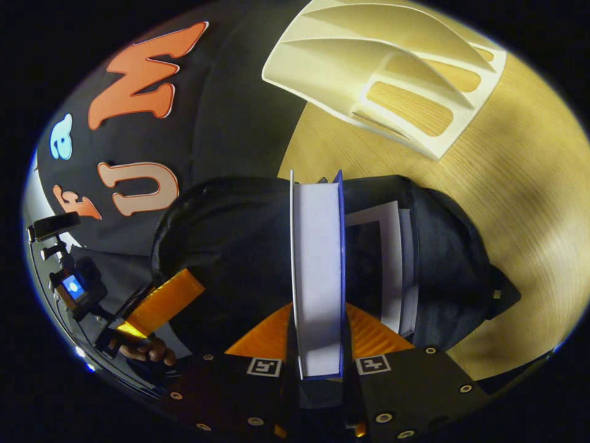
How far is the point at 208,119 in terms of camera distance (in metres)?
0.447

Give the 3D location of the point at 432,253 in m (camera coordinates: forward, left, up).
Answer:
(0.139, -0.119, -0.031)

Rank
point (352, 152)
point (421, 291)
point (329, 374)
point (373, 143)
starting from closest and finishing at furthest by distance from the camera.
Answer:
1. point (329, 374)
2. point (421, 291)
3. point (373, 143)
4. point (352, 152)

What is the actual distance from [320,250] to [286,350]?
70 millimetres

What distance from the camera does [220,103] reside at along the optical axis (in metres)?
0.415

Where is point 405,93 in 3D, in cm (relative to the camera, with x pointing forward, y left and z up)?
(18.1, -14.3, 19.9)

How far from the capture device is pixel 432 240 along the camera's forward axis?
0.461 ft

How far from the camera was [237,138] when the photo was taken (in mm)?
545

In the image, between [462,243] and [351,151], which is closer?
[462,243]

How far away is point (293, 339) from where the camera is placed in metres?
0.091

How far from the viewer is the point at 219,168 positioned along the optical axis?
0.623 metres

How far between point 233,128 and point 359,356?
24.47 inches

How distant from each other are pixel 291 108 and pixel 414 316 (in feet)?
2.099

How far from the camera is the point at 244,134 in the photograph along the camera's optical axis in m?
0.545

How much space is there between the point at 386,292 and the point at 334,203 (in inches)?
4.85

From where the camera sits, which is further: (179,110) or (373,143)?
(179,110)

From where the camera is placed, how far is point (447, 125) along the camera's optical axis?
13.6cm

